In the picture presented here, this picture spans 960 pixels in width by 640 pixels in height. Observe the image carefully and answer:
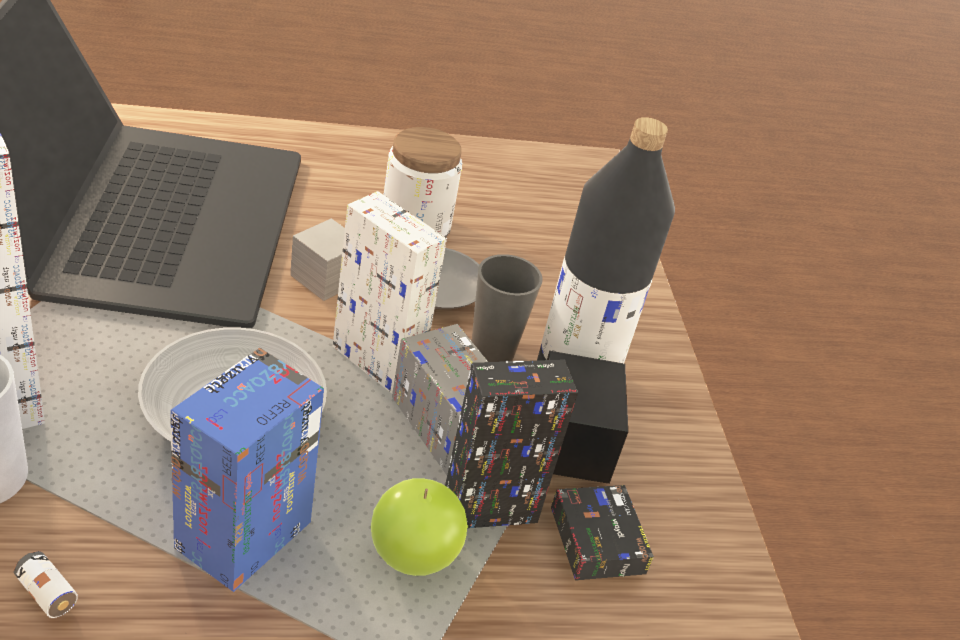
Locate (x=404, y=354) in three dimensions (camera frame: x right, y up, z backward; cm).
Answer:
(-7.2, -3.3, -103.6)

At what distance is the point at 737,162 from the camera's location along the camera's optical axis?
3.289 m

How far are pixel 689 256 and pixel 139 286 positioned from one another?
6.430 feet

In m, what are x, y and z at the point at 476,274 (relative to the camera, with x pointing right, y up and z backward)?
(-0.004, 0.052, -1.241)

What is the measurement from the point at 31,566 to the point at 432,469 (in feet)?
1.169

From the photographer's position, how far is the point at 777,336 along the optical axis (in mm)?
2660

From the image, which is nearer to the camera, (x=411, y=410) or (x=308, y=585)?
(x=308, y=585)

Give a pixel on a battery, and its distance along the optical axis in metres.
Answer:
(45, 584), 0.835 metres

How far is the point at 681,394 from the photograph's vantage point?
1164 mm

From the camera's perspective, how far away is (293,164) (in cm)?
135.2

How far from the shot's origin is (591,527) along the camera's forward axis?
96.6 centimetres

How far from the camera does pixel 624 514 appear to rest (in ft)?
3.230

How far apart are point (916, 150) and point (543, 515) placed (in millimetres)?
2982

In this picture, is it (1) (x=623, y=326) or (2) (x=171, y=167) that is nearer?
(1) (x=623, y=326)

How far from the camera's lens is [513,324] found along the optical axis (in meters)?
1.097

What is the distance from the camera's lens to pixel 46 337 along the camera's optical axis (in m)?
1.069

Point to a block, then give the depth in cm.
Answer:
(318,258), 115.7 cm

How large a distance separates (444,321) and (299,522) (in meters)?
0.335

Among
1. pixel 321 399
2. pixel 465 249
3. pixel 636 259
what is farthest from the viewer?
pixel 465 249
